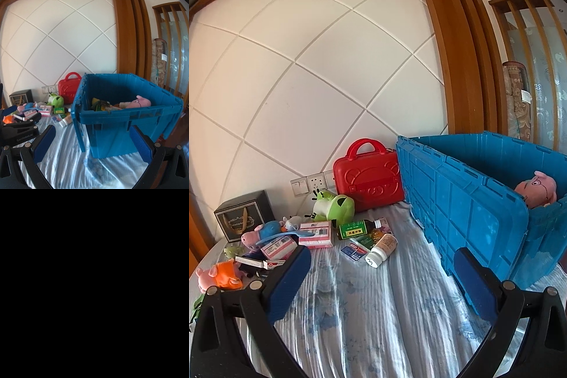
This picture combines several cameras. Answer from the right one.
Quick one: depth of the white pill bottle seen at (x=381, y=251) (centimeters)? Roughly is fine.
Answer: 47 centimetres
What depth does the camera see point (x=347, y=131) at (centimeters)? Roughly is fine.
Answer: 78 centimetres
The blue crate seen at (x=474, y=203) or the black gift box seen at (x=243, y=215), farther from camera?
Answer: The black gift box
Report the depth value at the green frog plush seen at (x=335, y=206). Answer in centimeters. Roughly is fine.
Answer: 63 centimetres
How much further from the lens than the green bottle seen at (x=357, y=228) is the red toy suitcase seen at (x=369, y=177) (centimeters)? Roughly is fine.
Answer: 14 centimetres
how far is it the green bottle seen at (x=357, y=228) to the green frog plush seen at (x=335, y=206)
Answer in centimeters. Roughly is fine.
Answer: 13 centimetres
